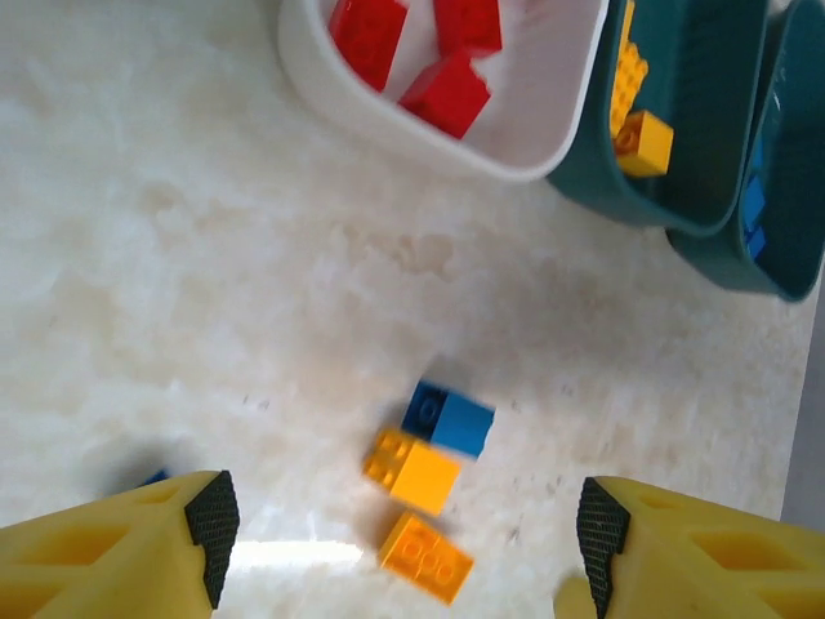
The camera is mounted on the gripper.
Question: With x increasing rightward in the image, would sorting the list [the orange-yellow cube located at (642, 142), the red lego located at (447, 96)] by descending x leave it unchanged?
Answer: yes

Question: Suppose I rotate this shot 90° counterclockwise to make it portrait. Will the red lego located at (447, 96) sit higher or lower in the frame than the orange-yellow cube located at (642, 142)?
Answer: lower

